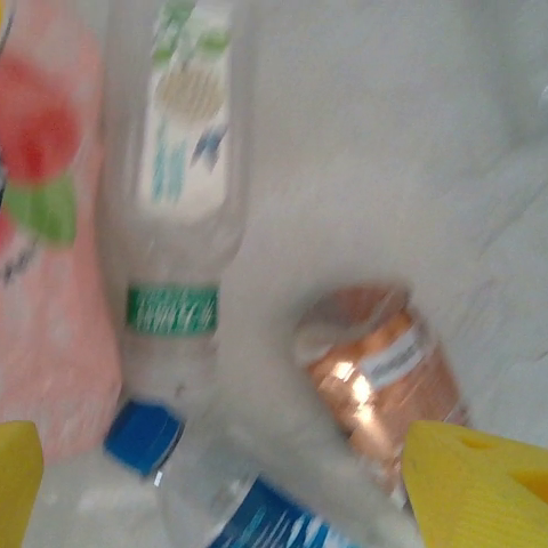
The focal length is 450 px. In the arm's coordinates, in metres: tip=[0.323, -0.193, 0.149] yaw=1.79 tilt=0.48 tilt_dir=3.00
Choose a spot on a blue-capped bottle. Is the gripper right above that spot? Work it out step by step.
Blue-capped bottle: pixel (202, 492)
Going straight down, the gripper lands at: (180, 362)
Error right in the image: about 0.008 m
Error up in the image: about -0.053 m
Image right, in the arm's axes = (cos(yaw), sin(yaw)) = (cos(1.79), sin(1.79)) = (-0.217, 0.976)
Image up, in the arm's axes = (-sin(yaw), cos(yaw)) = (-0.976, -0.217)
Move = error right * image right + error up * image up = 0.008 * (-0.217, 0.976) + (-0.053) * (-0.976, -0.217) = (0.050, 0.019) m
Goal = tip + move = (0.323, -0.193) + (0.050, 0.019) = (0.373, -0.174) m
Length of the move = sqrt(0.050^2 + 0.019^2) = 0.053 m
Lined up (within 0.02 m)? 0.053 >= 0.02, so no
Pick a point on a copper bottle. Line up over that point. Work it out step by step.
Copper bottle: pixel (379, 365)
Going straight down, the gripper lands at: (180, 362)
Error right in the image: about 0.074 m
Error up in the image: about 0.000 m
Image right, in the arm's axes = (cos(yaw), sin(yaw)) = (cos(1.79), sin(1.79)) = (-0.217, 0.976)
Image up, in the arm's axes = (-sin(yaw), cos(yaw)) = (-0.976, -0.217)
Move = error right * image right + error up * image up = 0.074 * (-0.217, 0.976) + 0.000 * (-0.976, -0.217) = (-0.016, 0.072) m
Goal = tip + move = (0.323, -0.193) + (-0.016, 0.072) = (0.307, -0.121) m
Length of the move = sqrt((-0.016)^2 + 0.072^2) = 0.074 m
Lined up to begin with (within 0.02 m)? 0.074 >= 0.02, so no
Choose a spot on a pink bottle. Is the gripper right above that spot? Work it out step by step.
Pink bottle: pixel (19, 228)
Going straight down, the gripper lands at: (180, 362)
Error right in the image: about -0.056 m
Error up in the image: about 0.051 m
Image right, in the arm's axes = (cos(yaw), sin(yaw)) = (cos(1.79), sin(1.79)) = (-0.217, 0.976)
Image up, in the arm's axes = (-sin(yaw), cos(yaw)) = (-0.976, -0.217)
Move = error right * image right + error up * image up = -0.056 * (-0.217, 0.976) + 0.051 * (-0.976, -0.217) = (-0.038, -0.066) m
Goal = tip + move = (0.323, -0.193) + (-0.038, -0.066) = (0.285, -0.259) m
Length of the move = sqrt((-0.038)^2 + (-0.066)^2) = 0.076 m
Lined up (within 0.02 m)? 0.076 >= 0.02, so no
